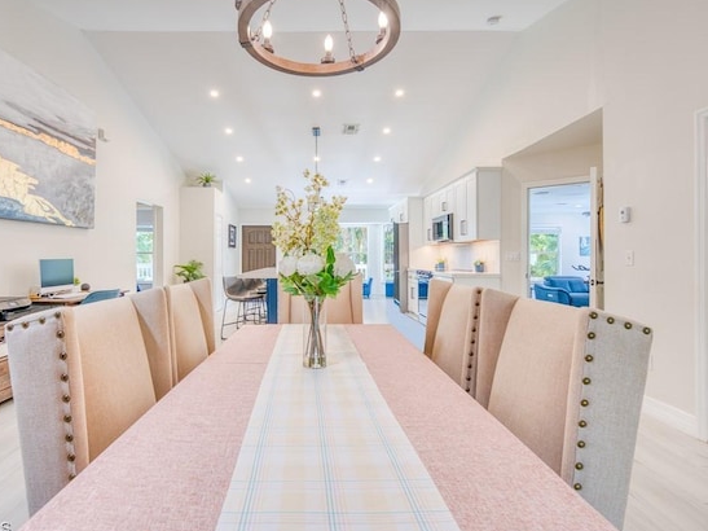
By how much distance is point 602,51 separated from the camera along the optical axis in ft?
9.90

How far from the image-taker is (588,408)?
908 millimetres

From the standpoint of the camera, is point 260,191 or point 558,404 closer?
point 558,404

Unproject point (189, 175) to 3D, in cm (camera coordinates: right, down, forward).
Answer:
(-329, -179, 689)

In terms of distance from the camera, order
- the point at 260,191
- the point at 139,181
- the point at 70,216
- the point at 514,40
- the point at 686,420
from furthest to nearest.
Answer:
1. the point at 260,191
2. the point at 139,181
3. the point at 514,40
4. the point at 70,216
5. the point at 686,420

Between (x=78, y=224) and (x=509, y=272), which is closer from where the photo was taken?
(x=78, y=224)

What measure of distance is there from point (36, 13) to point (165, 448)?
14.5ft

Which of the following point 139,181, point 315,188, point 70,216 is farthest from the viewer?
point 139,181

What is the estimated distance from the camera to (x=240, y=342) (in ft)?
5.73

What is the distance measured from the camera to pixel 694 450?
7.21 ft

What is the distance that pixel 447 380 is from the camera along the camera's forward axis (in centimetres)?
125

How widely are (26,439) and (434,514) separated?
3.39 feet

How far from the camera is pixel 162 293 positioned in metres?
1.49

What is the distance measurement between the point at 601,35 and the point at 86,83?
5.11 m

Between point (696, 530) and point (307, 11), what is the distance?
426 centimetres

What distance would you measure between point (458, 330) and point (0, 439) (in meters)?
2.81

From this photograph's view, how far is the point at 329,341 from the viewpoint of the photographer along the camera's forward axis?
1.77m

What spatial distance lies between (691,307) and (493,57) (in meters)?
3.49

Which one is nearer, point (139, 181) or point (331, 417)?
point (331, 417)

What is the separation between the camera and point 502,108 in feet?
14.7

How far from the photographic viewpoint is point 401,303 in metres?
7.36

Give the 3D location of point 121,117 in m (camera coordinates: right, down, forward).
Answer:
(-3.08, -1.95, 4.52)

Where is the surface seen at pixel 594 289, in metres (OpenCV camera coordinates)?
(2.11, 0.21, 3.25)
